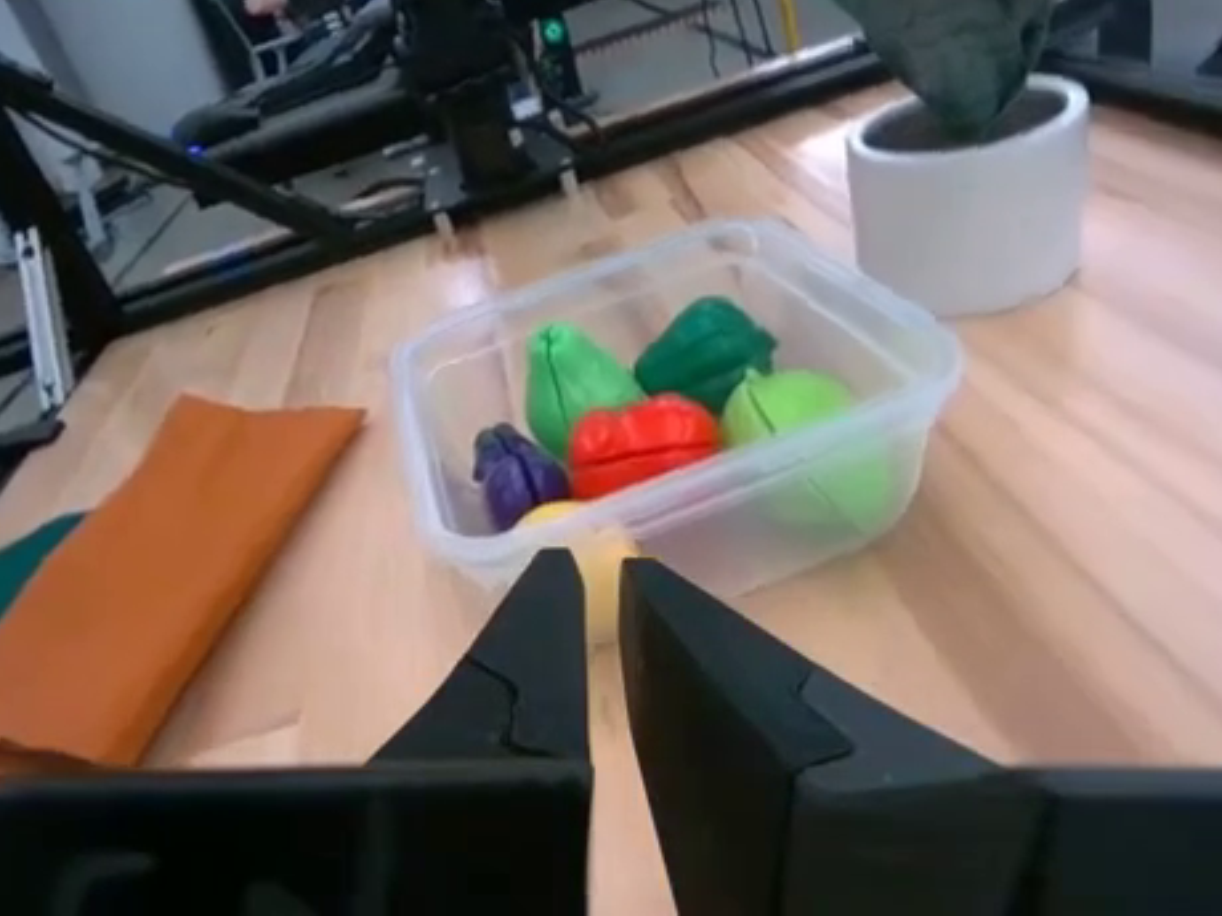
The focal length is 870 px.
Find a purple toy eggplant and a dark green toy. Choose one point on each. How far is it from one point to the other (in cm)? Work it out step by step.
Purple toy eggplant: at (519, 473), depth: about 31.7 cm
Dark green toy: at (713, 343), depth: about 33.9 cm
Offset across the image: about 9.2 cm
Depth offset = 33.9 - 31.7 = 2.2 cm
Total distance = sqrt(offset across the image^2 + depth offset^2) = sqrt(9.2^2 + 2.2^2) = 9.5 cm
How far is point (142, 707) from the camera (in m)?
0.303
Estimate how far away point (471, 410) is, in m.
0.388
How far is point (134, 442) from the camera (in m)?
0.547
